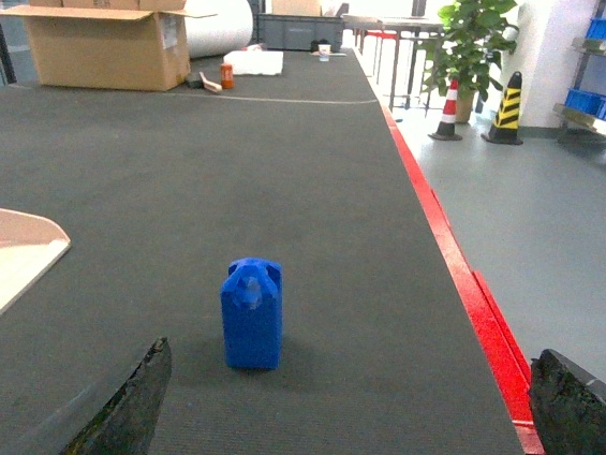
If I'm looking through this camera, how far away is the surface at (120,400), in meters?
Maybe 0.07 m.
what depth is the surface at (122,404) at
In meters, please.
It's roughly 0.07 m from the lens.
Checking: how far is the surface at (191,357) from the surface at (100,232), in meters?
Estimated: 0.30 m.
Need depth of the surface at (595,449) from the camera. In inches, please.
Close to 3 in.
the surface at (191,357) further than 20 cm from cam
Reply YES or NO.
YES
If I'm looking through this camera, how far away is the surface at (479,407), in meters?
Depth: 0.33 m.
